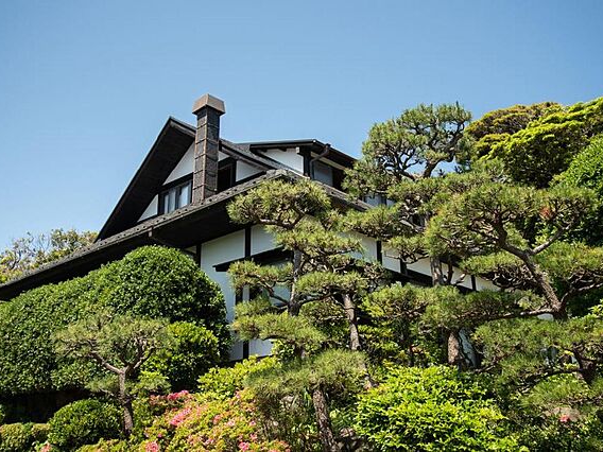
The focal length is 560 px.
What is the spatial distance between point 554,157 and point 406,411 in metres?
17.0

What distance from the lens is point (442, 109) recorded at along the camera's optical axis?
30.4 ft

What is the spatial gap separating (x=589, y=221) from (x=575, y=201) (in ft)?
12.0

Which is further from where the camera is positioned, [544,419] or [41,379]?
[41,379]

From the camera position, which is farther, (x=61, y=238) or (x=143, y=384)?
(x=61, y=238)

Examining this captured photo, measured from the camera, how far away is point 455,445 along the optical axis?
548 centimetres

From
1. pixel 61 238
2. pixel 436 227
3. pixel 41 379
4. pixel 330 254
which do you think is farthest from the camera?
pixel 61 238

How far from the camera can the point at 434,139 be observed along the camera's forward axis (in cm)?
942

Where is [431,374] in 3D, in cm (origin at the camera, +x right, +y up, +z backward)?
(152, -173, -658)

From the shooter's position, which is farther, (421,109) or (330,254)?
(421,109)

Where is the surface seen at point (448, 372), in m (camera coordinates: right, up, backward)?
(1.74, -1.74, -6.65)

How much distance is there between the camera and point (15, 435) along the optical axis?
11.0 metres

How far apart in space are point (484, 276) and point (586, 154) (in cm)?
369

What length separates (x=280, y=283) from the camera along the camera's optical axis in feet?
27.3

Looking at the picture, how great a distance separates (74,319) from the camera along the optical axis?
11.2 meters

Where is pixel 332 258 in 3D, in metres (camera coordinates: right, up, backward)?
(0.47, -0.48, -8.37)

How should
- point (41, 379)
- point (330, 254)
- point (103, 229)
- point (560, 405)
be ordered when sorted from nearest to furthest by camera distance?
point (560, 405) < point (330, 254) < point (41, 379) < point (103, 229)

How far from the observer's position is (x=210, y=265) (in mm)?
12100

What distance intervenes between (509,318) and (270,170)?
628 cm

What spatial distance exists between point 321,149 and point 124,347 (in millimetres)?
7248

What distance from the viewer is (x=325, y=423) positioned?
6590 mm

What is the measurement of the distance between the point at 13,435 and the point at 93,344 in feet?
16.6

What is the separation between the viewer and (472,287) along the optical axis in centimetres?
1527
